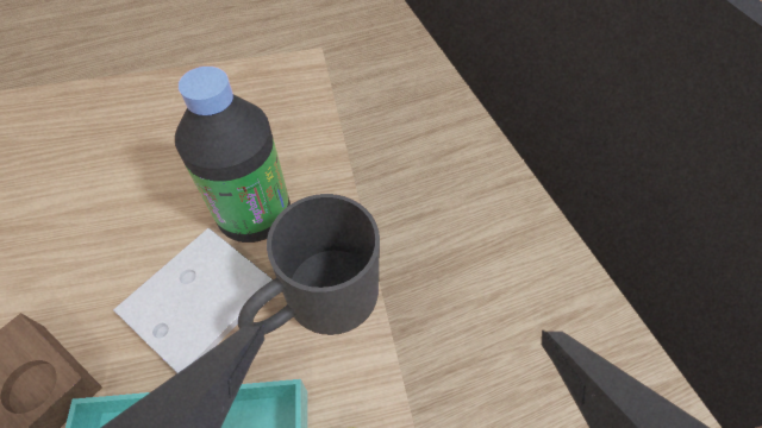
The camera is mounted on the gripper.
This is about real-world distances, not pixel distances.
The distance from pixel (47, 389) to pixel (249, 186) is 19 cm.
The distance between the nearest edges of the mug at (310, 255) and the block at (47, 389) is 11 cm.
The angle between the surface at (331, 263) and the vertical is 90°.
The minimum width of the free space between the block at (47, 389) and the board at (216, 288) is 4 cm.
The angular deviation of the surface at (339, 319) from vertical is 0°.
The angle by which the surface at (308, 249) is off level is 90°.
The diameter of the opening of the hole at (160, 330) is 1 cm.
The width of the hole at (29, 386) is 3 cm.
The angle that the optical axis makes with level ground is 57°.
